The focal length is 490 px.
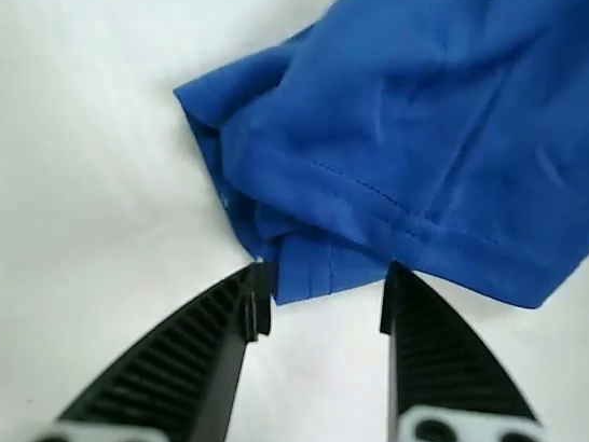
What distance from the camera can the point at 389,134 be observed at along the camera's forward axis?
6.69 inches

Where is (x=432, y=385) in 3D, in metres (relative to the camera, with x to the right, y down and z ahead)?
(0.024, 0.029, 0.087)

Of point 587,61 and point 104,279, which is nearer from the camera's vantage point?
point 587,61

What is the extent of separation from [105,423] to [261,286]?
2.14 inches

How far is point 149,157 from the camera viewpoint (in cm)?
19.6

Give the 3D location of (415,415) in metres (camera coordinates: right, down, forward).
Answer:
(0.019, 0.031, 0.078)

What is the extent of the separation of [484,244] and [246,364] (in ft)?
0.355

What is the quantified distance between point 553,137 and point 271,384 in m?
0.146

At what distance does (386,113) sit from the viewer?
16.5 cm

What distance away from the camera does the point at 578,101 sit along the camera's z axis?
167 millimetres

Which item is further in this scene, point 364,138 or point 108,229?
point 108,229

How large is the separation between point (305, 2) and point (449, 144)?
0.240 feet

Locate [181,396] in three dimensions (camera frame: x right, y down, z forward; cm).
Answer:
(-2.0, 3.1, 8.7)

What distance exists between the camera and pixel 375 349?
19.9cm

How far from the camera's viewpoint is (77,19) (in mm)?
188

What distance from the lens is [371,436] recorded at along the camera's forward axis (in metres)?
0.208

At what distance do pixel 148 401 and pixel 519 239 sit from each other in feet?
0.471

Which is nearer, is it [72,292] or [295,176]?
[295,176]

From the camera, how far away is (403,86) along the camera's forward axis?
159mm

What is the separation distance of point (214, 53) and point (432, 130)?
8.6 centimetres

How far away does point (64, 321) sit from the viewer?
21.6 centimetres
